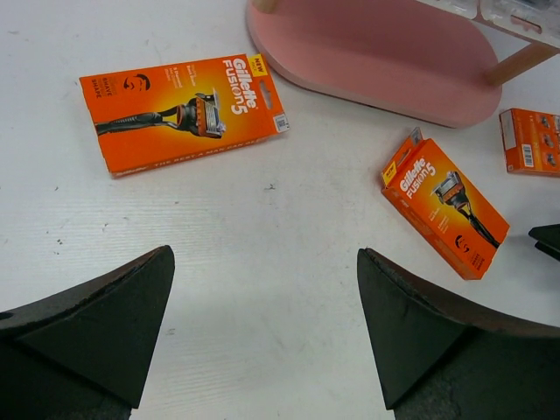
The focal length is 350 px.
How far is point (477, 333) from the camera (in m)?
0.062
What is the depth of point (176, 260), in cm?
35.5
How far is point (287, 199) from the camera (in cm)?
40.6
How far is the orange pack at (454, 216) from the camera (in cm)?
48.3
